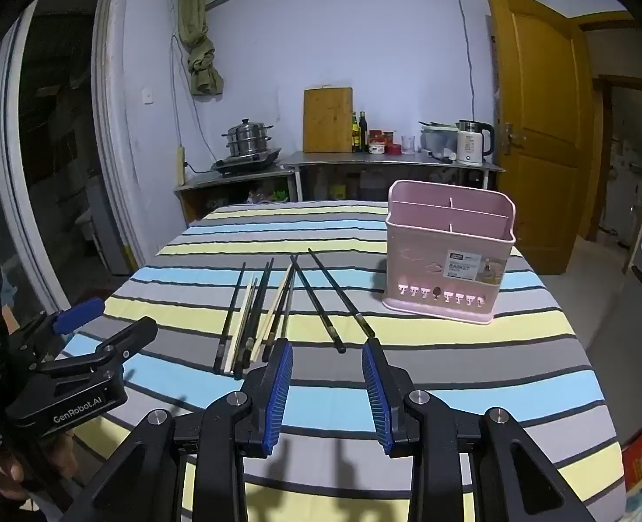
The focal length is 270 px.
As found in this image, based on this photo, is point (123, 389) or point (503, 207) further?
point (503, 207)

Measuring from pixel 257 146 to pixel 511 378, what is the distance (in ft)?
5.135

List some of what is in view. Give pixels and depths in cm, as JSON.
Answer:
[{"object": "pink divided utensil basket", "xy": [450, 252], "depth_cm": 26.3}, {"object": "table", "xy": [458, 379], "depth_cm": 21.9}]

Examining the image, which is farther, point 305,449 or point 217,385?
point 217,385

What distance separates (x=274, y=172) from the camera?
1.308m

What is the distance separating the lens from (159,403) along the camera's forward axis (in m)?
0.217

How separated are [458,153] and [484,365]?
1.308 m

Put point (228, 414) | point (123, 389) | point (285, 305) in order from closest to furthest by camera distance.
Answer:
point (228, 414), point (123, 389), point (285, 305)

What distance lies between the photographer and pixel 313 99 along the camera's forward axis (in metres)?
1.503

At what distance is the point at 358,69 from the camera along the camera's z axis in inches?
54.65

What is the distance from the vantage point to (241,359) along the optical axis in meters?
0.268

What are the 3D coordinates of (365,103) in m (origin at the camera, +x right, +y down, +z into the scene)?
(0.278, -1.006, 1.493)

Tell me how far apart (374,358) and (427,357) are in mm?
187

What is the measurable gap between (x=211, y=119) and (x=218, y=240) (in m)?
1.556

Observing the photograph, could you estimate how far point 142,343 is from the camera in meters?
0.152

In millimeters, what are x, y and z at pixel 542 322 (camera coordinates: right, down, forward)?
(289, 75, 256)

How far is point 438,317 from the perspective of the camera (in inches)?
11.84

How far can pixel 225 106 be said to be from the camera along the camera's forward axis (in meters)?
1.588
